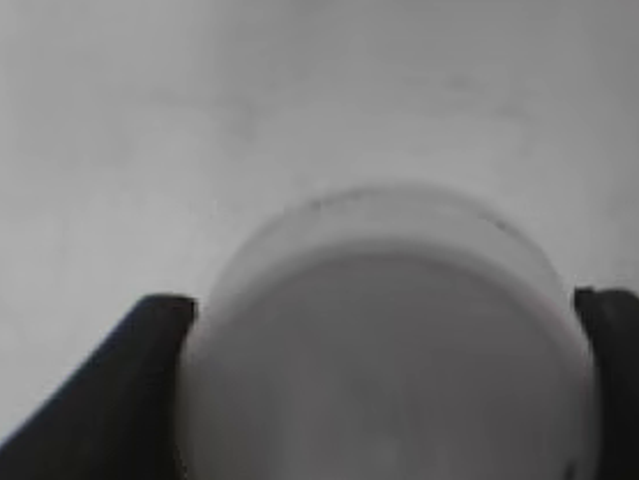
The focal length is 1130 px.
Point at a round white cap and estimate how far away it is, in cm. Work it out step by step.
Pixel: (388, 437)
Edges: (176, 409), (598, 409)
Size in pixels = 598 − 176 = 422 px
Physical size ≈ 3.9 cm
Distance = focal length × physical size ÷ size in pixels = 1130 × 3.9 ÷ 422 = 10.4 cm
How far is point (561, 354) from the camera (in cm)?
10.3
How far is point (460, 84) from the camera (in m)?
0.174
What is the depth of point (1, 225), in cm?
18.0
